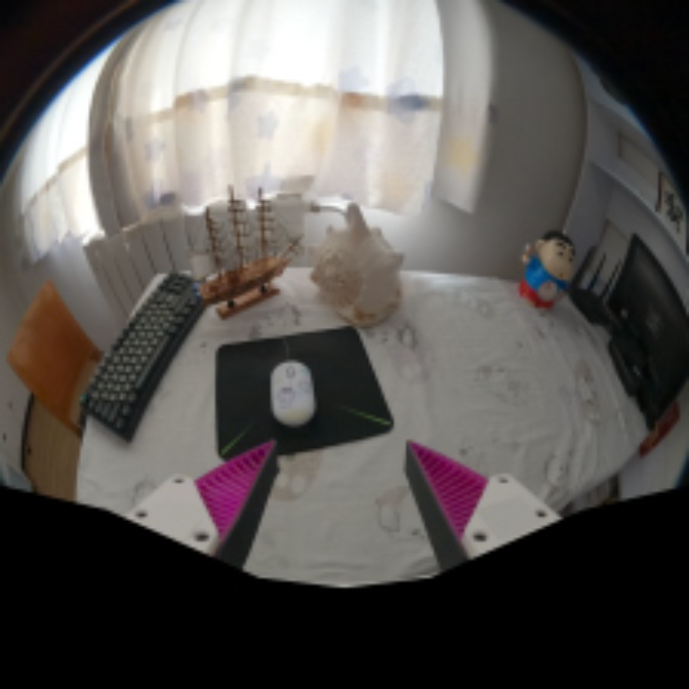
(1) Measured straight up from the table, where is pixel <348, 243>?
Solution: 120 millimeters
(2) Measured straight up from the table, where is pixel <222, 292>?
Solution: 65 millimeters
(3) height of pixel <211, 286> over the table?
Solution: 74 millimeters
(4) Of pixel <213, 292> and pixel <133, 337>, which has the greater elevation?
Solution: Pixel <213, 292>
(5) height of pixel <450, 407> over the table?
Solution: 0 millimeters
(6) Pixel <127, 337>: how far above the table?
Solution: 45 millimeters
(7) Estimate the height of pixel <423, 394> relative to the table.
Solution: 0 millimeters
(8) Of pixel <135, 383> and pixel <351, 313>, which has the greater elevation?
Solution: Pixel <135, 383>
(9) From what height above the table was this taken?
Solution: 347 millimeters
